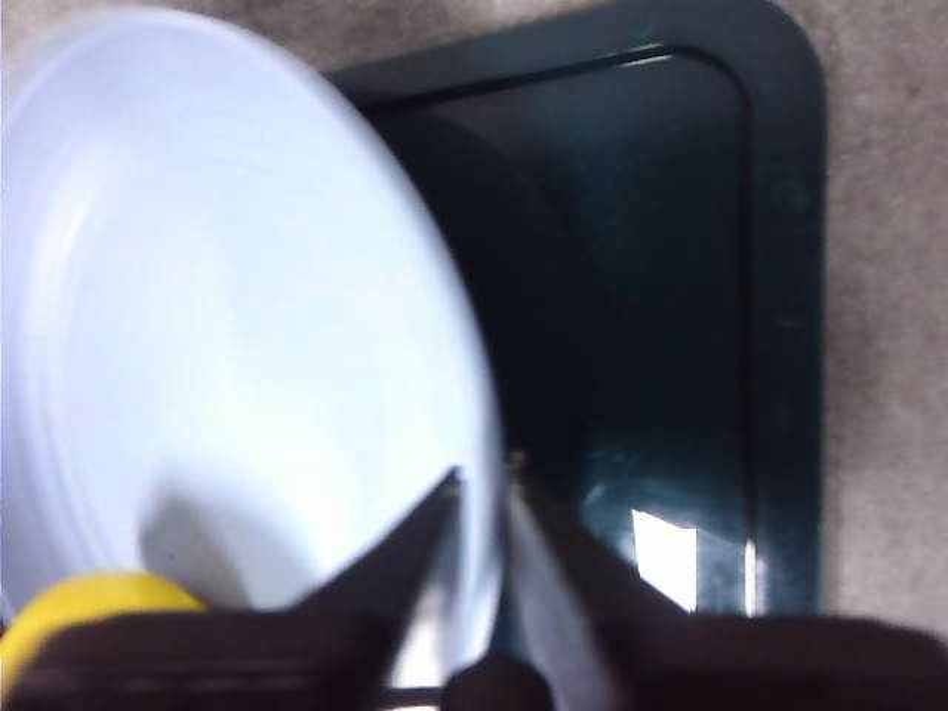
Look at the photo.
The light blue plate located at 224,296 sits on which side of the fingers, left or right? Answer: Left.
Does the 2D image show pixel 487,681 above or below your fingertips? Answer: Below.
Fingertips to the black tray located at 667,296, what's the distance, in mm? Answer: 56 mm.
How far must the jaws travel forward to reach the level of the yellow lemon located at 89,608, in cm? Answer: 2.1 cm.
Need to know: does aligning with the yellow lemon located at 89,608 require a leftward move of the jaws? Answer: Yes.
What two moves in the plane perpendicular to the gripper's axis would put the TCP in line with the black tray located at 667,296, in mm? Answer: 36 mm to the right and 34 mm up.
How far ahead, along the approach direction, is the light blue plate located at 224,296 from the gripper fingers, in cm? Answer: 7.5 cm.
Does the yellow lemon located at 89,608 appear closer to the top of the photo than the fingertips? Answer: No.
